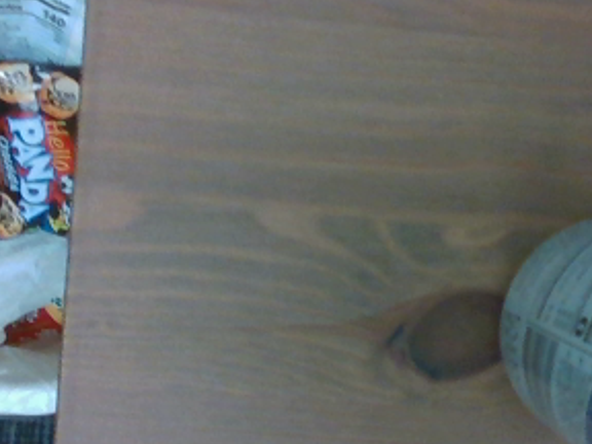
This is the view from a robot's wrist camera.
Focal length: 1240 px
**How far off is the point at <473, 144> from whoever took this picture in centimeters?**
29.9 centimeters

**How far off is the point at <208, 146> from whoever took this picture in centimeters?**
29.8 centimeters

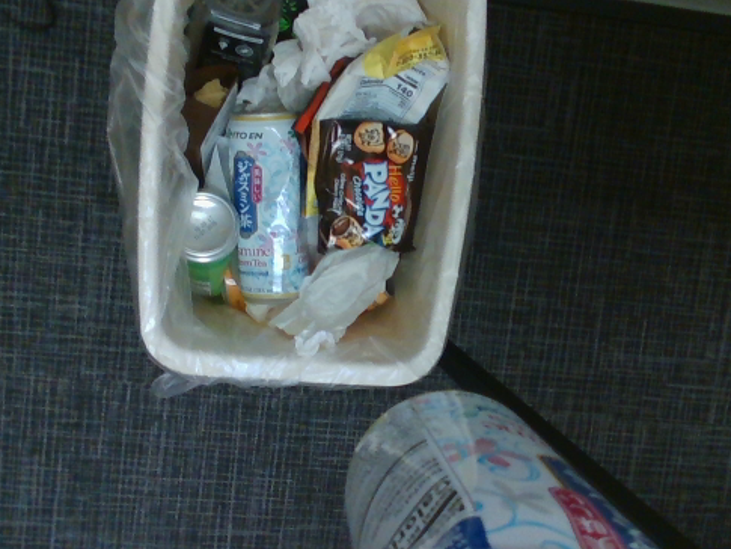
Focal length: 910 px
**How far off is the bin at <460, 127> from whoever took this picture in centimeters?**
63.9 centimeters

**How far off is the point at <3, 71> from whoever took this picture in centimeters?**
94.2 centimeters

